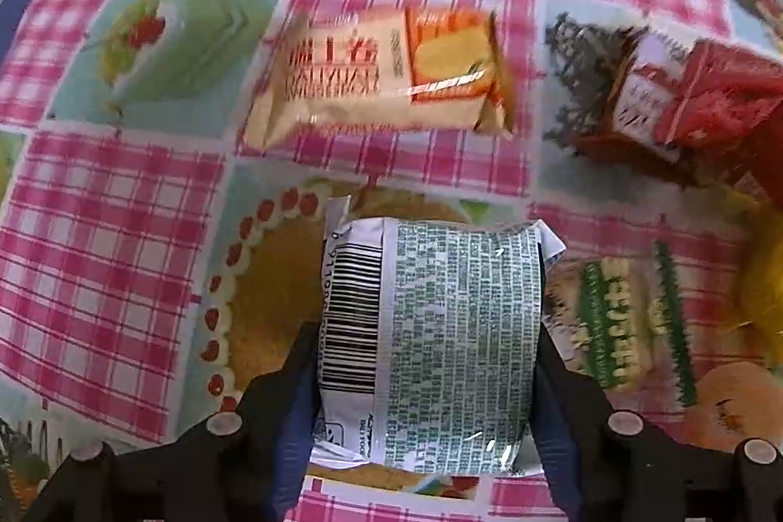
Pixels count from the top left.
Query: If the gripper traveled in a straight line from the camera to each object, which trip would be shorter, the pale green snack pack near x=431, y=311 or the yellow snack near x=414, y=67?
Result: The pale green snack pack
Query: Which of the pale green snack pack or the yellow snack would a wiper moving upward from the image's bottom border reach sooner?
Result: The pale green snack pack
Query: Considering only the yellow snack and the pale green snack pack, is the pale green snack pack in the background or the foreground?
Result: The foreground
